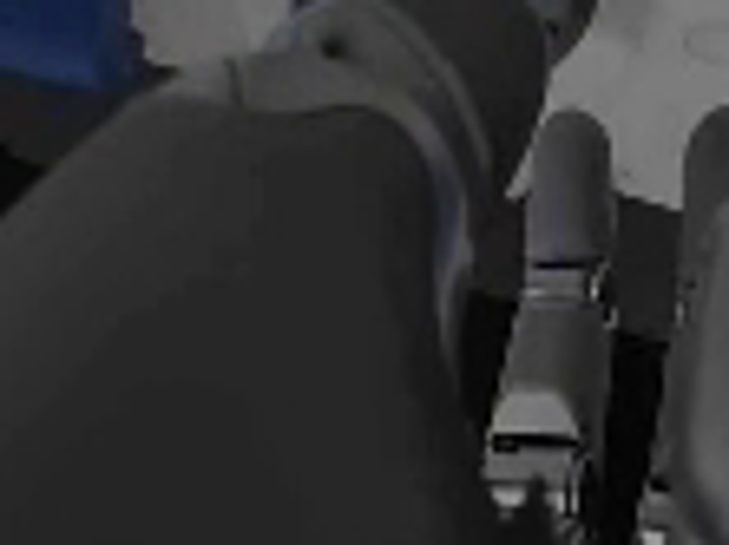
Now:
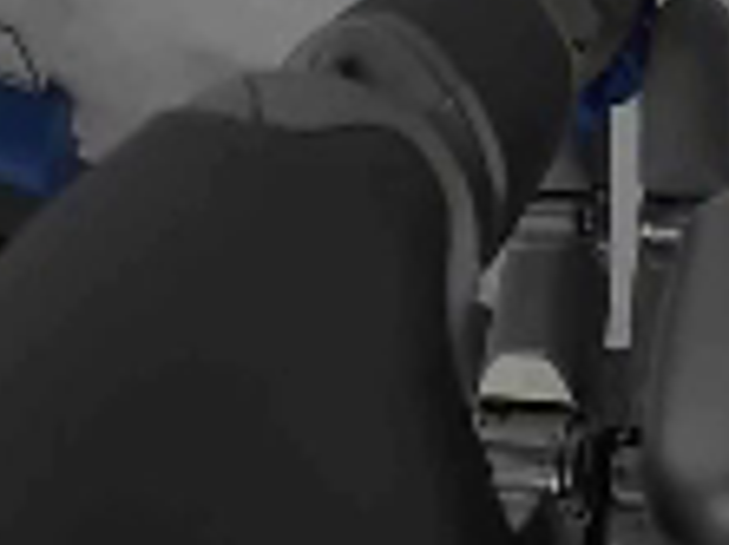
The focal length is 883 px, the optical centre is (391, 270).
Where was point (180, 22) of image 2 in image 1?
out of view
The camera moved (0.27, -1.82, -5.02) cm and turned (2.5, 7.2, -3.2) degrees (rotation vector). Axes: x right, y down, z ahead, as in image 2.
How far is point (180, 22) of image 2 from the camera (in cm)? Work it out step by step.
Match in image 1: out of view, so can't triangulate
Depth ≈ 23.6 cm
